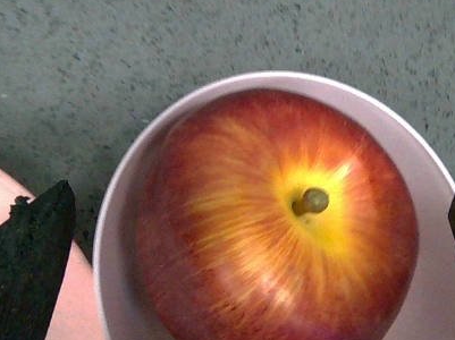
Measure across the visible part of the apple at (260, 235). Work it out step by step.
Actual span ≈ 7.0 cm
Opposite edges: (137, 210), (414, 266)
Apparent span = sqrt((414 - 137)^2 + (266 - 210)^2) = 283 px
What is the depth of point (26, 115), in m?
0.182
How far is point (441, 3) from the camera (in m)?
0.241
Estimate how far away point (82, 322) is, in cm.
14.1
